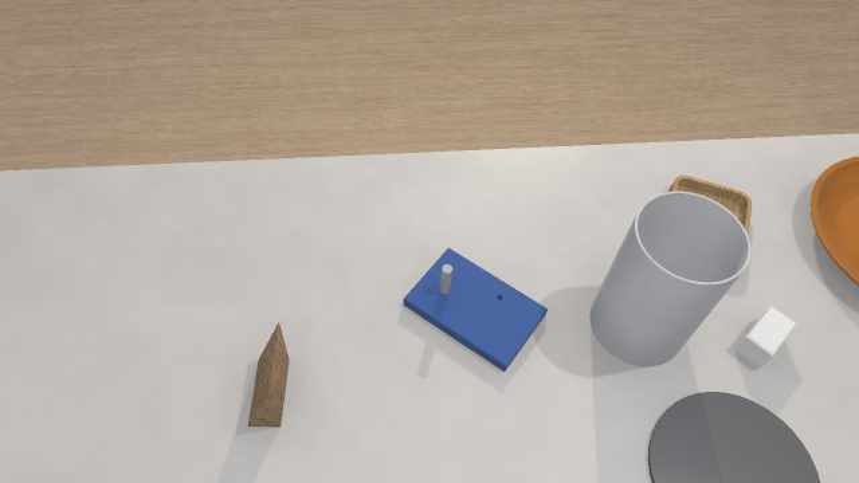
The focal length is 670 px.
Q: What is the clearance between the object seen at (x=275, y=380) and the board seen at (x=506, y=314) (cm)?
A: 9 centimetres
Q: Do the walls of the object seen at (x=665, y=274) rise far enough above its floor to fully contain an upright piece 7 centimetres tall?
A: Yes
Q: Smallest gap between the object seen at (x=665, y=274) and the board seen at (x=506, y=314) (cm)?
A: 3 centimetres
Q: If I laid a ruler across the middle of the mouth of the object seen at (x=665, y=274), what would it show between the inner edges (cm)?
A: 6 centimetres
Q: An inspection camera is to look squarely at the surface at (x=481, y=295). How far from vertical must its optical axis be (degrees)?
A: 0°
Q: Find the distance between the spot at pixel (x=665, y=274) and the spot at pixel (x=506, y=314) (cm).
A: 12 centimetres
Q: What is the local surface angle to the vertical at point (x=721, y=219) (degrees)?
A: 0°
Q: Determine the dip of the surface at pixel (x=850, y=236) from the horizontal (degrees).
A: 0°
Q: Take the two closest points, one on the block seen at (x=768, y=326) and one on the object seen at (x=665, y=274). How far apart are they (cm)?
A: 3 centimetres
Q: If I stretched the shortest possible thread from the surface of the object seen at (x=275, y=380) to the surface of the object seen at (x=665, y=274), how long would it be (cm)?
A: 21 centimetres
